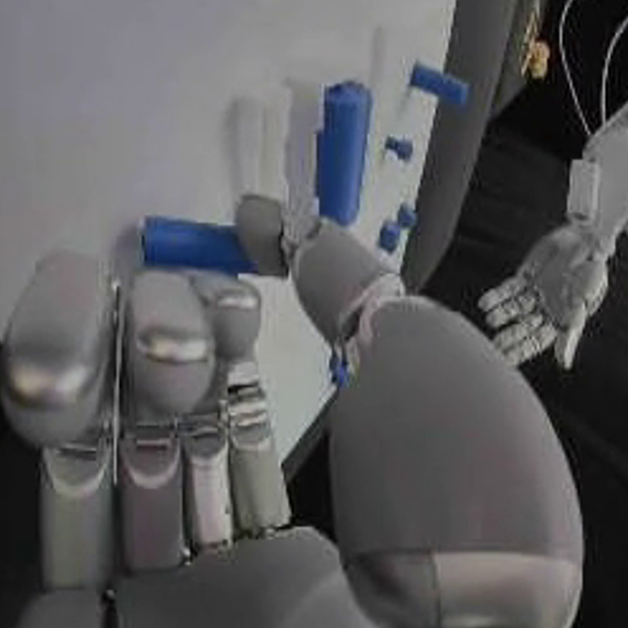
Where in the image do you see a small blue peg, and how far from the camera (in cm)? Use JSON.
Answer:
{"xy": [198, 244], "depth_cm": 11.7}

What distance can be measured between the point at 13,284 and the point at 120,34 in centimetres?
7.0

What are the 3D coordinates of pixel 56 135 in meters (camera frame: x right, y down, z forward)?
(-0.073, -0.043, 0.076)

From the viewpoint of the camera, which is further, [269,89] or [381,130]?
[381,130]

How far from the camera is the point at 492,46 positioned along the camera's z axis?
17.91 inches

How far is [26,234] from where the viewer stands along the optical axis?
0.258ft

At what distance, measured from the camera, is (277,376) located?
0.267 meters

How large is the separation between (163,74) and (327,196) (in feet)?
0.312

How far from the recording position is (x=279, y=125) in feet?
0.502

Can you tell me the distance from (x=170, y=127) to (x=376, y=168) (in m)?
0.180

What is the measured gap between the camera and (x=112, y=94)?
86mm

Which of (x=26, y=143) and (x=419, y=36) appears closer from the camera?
(x=26, y=143)

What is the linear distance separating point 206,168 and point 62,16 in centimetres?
7.3

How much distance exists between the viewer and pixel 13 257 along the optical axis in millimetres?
77

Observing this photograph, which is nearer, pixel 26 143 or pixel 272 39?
pixel 26 143

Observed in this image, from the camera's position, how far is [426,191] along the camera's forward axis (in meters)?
0.441

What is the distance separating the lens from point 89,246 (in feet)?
0.327

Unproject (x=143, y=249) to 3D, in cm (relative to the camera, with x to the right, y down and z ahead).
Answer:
(-6.5, -2.0, 12.0)
